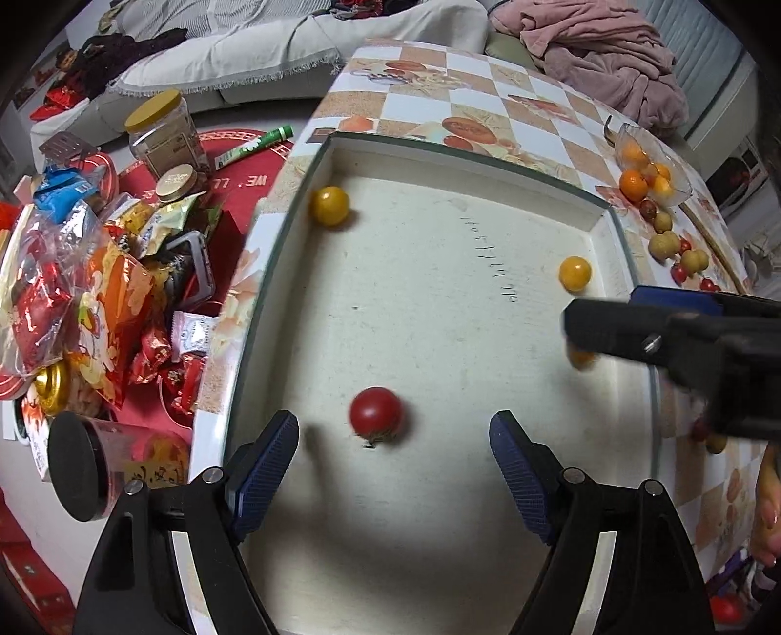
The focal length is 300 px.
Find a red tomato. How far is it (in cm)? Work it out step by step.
Position in the image: (376, 412)
Endpoints: (356, 394), (396, 435)
Size in pixels = sqrt((396 - 356)^2 + (435 - 394)^2) = 57 px
Real size: about 2.3 cm
Distance = focal length * real size / size in pixels = 300 * 2.3 / 57 = 12.1 cm
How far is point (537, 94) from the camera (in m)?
0.293
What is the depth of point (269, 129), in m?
0.955
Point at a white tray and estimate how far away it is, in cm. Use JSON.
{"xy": [439, 151], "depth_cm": 16.3}
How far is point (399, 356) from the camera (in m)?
0.144
